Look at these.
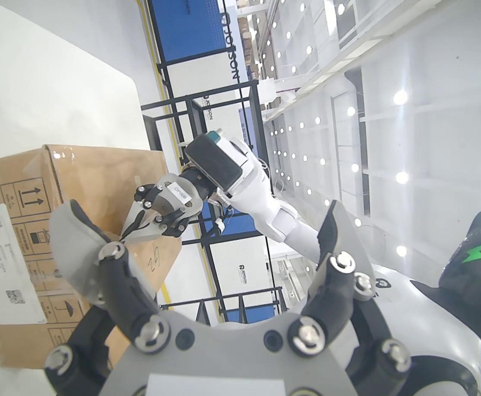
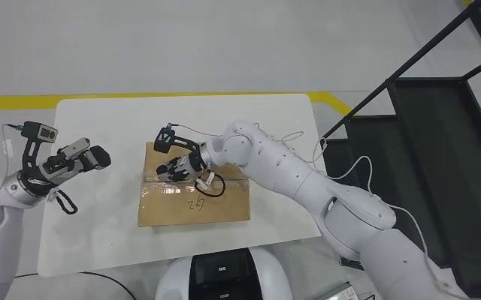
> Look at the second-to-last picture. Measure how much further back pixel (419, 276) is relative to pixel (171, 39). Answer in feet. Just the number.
5.1
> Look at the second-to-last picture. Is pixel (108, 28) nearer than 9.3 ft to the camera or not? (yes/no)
yes
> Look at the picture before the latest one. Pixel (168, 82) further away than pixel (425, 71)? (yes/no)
no
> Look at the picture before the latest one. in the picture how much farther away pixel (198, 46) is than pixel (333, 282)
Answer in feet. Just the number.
8.7
